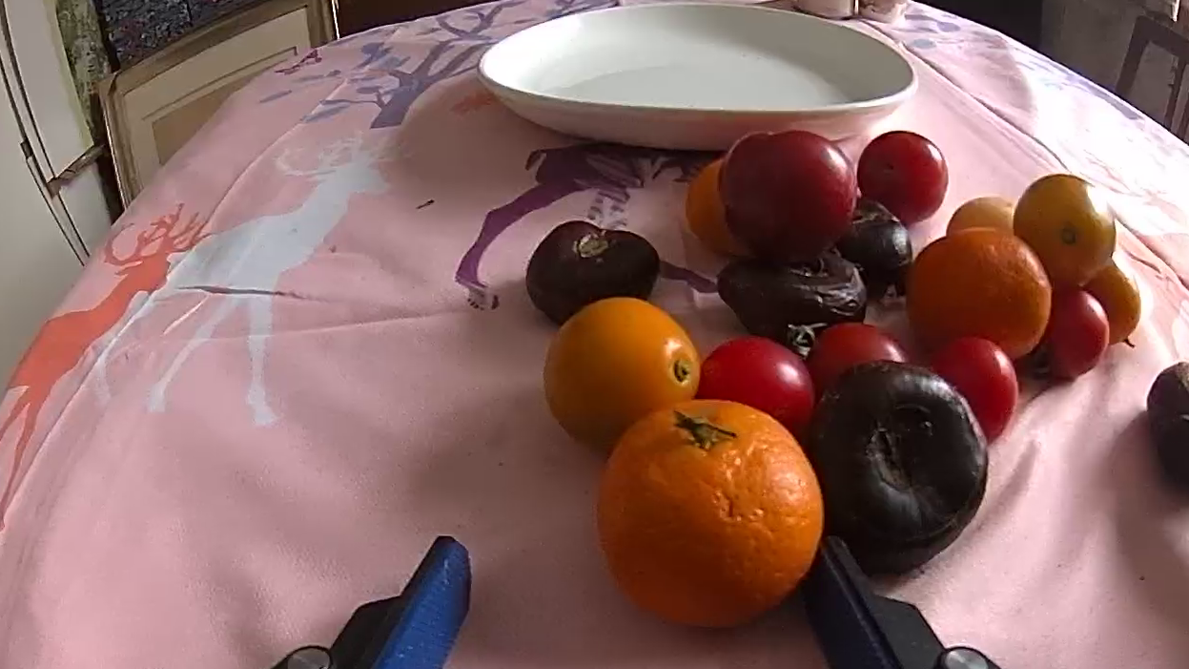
What's the straight distance from the white plate located at <645, 74> over to the dark fruit located at <583, 263>?
A: 12 centimetres B: 23 centimetres C: 6 centimetres
B

Which is closer to where the photo was taken from, the small orange located at <709, 505> or the white plate located at <645, 74>?
A: the white plate B: the small orange
B

I'd like to know the width of the small orange located at <709, 505>.
A: 8 centimetres B: 14 centimetres C: 4 centimetres
C

Say the depth of the dark fruit located at <583, 263>.
A: 36 centimetres B: 18 centimetres
B

